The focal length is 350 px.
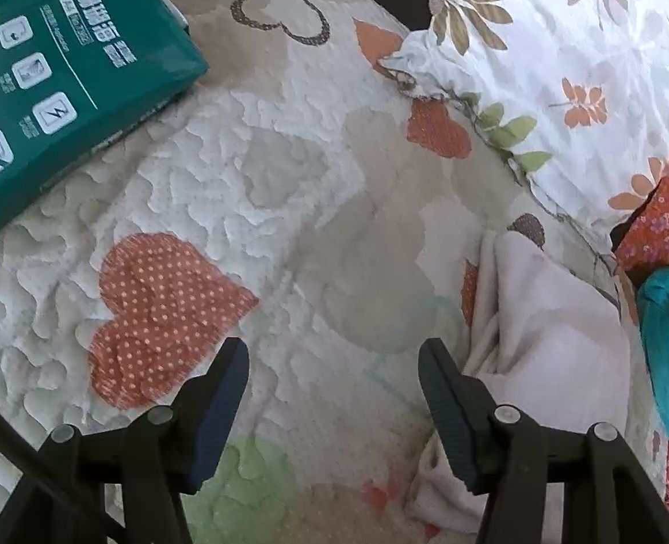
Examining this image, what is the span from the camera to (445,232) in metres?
0.29

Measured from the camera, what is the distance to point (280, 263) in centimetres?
19.2

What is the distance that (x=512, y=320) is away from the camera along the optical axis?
250 mm

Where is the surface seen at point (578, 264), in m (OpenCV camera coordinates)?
(0.313, -0.005, 0.376)

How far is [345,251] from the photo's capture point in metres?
0.23

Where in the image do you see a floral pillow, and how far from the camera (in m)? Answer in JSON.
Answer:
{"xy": [569, 39], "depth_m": 0.273}

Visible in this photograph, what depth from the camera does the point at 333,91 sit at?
0.903 feet

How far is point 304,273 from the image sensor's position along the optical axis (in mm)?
208

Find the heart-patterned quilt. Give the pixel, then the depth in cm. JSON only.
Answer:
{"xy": [236, 189], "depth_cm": 20.5}

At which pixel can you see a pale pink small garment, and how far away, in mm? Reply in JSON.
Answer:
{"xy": [541, 356], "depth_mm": 215}

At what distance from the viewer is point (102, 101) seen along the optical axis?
5.43 inches

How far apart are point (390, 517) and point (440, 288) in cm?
16.8

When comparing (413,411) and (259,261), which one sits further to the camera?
(413,411)

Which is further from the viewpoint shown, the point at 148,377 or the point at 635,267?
the point at 635,267

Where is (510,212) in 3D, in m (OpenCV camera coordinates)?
(0.189, -0.061, 0.341)

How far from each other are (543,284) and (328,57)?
0.29 m

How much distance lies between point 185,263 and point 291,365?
0.258ft

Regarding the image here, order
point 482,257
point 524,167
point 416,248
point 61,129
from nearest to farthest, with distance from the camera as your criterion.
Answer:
point 61,129 → point 416,248 → point 482,257 → point 524,167

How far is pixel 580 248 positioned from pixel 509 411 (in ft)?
1.42

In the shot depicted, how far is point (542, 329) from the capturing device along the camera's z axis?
24.1 centimetres

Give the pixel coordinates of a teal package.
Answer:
(11,73)
